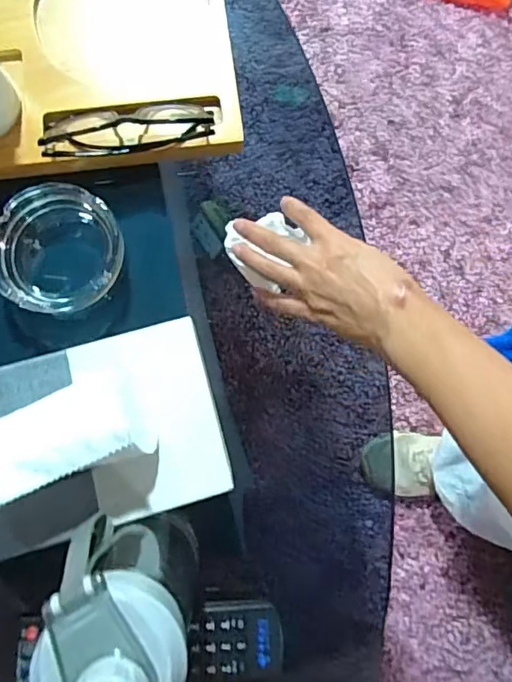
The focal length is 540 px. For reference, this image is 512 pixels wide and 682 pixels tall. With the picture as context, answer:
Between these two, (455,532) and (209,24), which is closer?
(209,24)

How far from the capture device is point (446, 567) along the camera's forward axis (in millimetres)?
925

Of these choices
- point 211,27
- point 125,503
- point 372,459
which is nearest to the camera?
point 125,503

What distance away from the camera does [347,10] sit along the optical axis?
990 millimetres

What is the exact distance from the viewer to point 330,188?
0.942m

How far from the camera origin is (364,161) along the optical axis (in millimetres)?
958

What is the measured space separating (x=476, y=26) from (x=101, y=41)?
0.878 metres

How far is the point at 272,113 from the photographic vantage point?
948 mm

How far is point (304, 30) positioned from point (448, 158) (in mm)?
376

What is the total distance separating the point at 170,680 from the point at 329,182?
81.3 cm

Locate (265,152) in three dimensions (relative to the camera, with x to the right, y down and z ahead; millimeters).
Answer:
(18, -349, 943)

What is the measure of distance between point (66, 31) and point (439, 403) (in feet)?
1.496

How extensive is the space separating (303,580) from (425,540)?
201mm

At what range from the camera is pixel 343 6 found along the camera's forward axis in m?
0.992

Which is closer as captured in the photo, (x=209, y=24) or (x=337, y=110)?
(x=209, y=24)

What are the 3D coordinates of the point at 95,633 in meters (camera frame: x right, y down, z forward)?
(-0.074, 0.130, 0.275)

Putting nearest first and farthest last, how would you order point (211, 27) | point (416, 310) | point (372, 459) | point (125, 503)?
point (416, 310) → point (125, 503) → point (211, 27) → point (372, 459)

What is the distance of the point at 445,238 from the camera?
0.959 m

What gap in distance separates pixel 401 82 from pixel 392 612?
90.7 cm

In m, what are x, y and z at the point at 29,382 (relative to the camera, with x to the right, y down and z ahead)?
(-0.162, 0.026, 0.393)

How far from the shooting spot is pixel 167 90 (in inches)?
18.29

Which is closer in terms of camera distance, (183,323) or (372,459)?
(183,323)

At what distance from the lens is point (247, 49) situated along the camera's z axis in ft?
3.170
